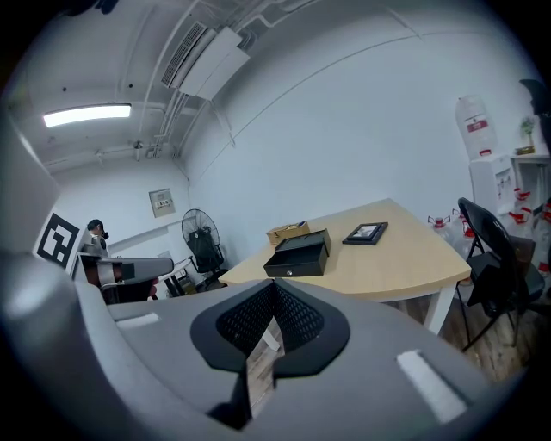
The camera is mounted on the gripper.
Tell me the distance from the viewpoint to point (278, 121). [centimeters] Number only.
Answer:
120.8
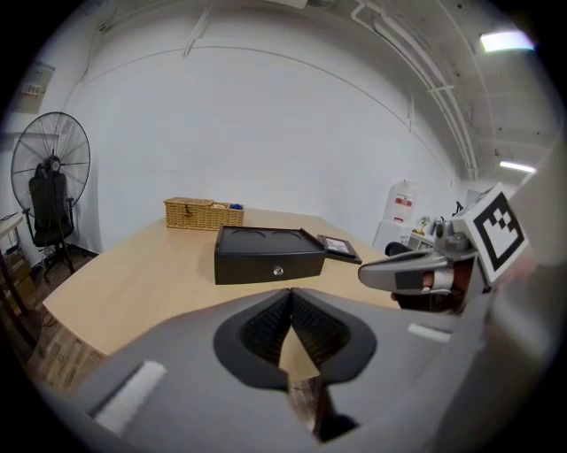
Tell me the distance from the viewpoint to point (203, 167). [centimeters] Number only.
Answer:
81.2
